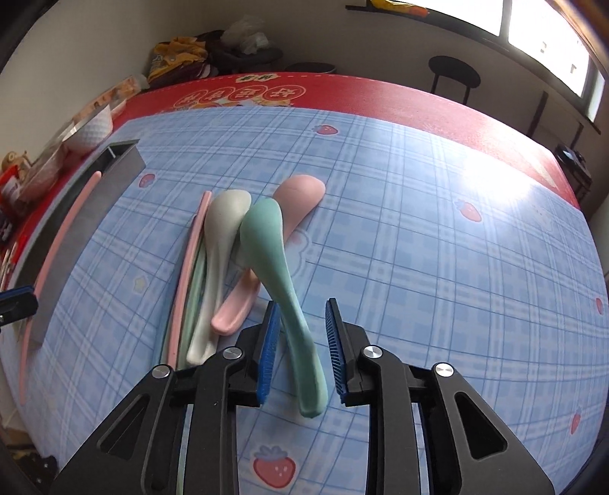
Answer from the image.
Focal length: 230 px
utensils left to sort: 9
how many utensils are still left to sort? there are 9 utensils left to sort.
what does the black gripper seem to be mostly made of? plastic
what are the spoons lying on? a blue plaid table cover
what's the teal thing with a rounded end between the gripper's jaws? a spoon
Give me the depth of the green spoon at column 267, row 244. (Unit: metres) 0.141 m
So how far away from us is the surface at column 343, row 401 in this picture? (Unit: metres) 0.065 m
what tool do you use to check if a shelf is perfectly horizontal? a spirit level
